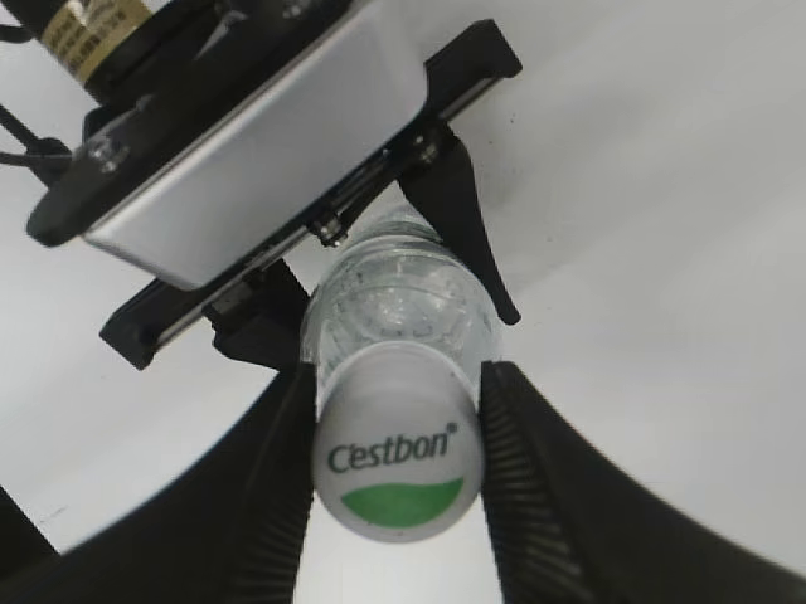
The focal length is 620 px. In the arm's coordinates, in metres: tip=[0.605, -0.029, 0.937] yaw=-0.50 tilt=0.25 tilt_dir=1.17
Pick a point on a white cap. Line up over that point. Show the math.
White cap: pixel (397, 458)
Going straight down, the gripper lands at: (400, 408)
Error right in the image ≈ 0.000 m
Error up in the image ≈ 0.000 m
Image right, in the arm's axes = (cos(yaw), sin(yaw)) = (cos(-0.50), sin(-0.50)) = (0.878, -0.479)
Image up, in the arm's axes = (-sin(yaw), cos(yaw)) = (0.479, 0.878)
Move = error right * image right + error up * image up = 0.000 * (0.878, -0.479) + 0.000 * (0.479, 0.878) = (0.000, 0.000) m
Goal = tip + move = (0.605, -0.029) + (0.000, 0.000) = (0.605, -0.029) m
Distance to move = sqrt(0.000^2 + 0.000^2) = 0.000 m
Lined up already (within 0.02 m)? 0.000 < 0.02, so yes
